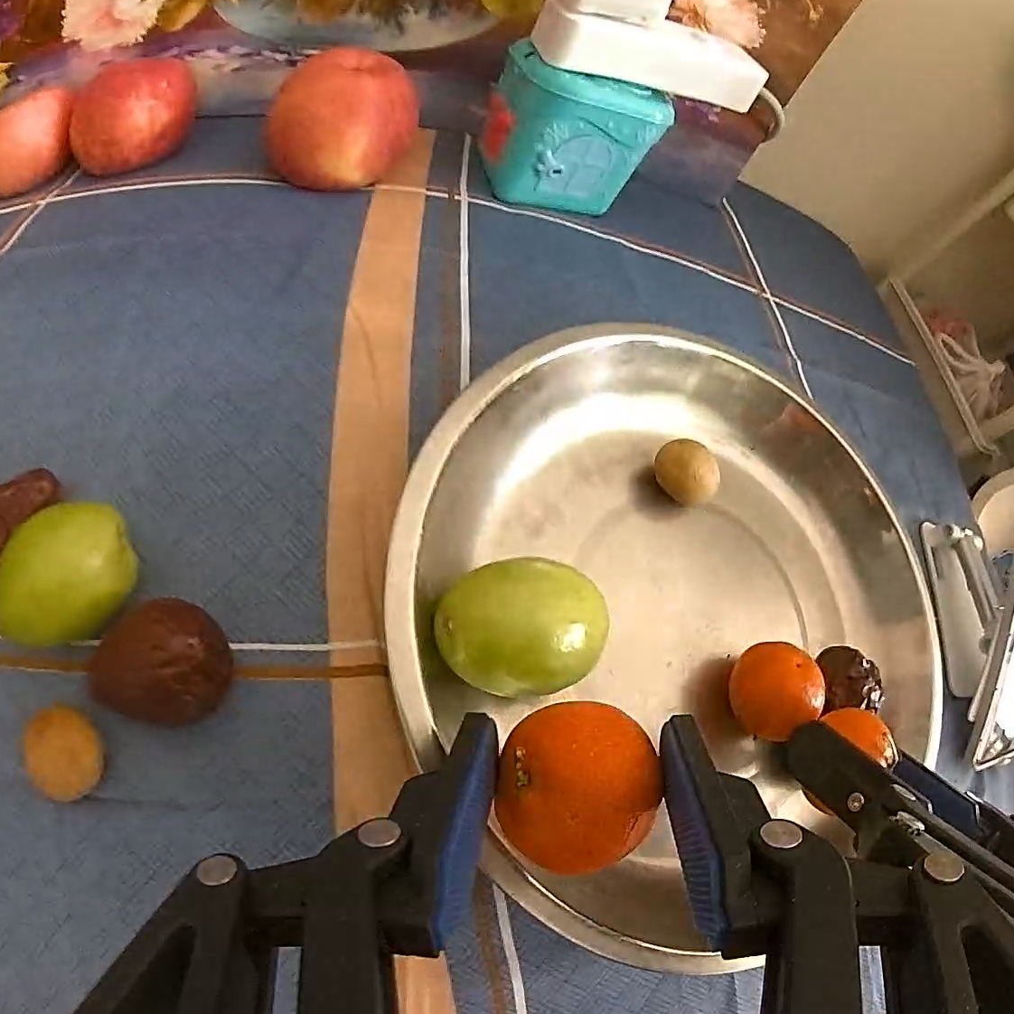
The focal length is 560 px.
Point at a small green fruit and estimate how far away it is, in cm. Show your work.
Position in the image: (520, 624)
Edges: (435, 633), (608, 621)
Span in the image = √((608 - 435)² + (633 - 621)²) = 173 px
Physical span ≈ 4.6 cm
Distance from the camera = focal length × physical span / span in the image = 560 × 4.6 / 173 = 14.9 cm
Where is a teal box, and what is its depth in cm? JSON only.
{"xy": [565, 139], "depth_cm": 20.1}
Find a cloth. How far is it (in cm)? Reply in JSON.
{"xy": [229, 355], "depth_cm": 15.1}
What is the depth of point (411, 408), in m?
0.173
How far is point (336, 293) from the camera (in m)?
0.173
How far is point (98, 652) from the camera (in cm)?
10.1
